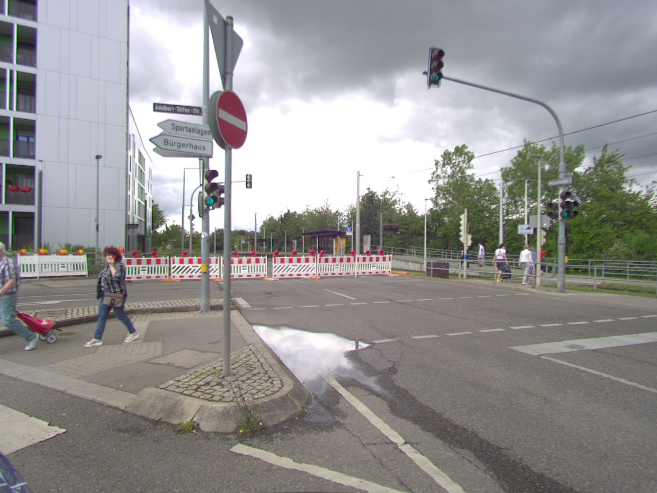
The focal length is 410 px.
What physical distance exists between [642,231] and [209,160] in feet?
105

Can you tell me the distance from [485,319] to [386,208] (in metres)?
52.8

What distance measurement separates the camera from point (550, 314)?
947cm

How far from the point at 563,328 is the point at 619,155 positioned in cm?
3470

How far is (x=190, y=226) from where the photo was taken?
26.9 metres

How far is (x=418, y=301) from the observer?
11.7m

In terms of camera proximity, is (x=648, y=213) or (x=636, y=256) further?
(x=648, y=213)

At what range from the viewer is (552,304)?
11.1 metres

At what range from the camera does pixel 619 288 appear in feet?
57.4

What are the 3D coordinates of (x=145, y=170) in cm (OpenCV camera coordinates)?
(-3340, -1347, 7322)

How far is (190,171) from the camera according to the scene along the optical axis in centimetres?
3440

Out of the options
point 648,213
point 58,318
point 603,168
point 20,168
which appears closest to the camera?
point 58,318

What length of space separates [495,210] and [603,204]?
9.50 metres

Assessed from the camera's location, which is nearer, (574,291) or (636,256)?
(574,291)

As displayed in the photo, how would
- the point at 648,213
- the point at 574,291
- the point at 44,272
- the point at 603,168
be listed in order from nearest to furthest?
1. the point at 574,291
2. the point at 44,272
3. the point at 648,213
4. the point at 603,168

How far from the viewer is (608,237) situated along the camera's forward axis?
29537 millimetres

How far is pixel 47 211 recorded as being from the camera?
2509 cm

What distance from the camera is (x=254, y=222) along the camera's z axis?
64.5 meters

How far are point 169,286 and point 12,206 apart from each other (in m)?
15.5

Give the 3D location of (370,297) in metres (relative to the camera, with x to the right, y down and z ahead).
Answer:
(1.32, 1.55, 13.00)

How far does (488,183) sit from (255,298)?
38.1m

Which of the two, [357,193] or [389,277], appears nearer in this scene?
[389,277]

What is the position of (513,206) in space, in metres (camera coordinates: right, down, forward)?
(16.69, -3.56, 37.75)
